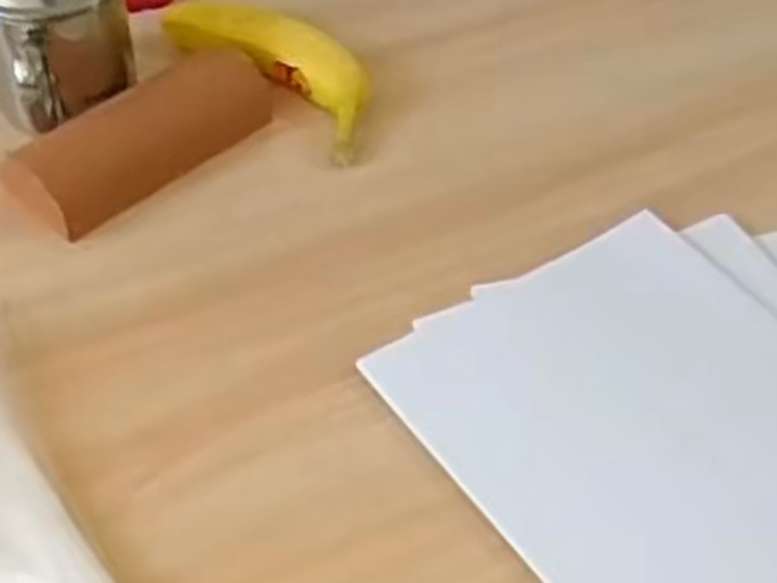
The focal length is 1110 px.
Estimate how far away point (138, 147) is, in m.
0.62
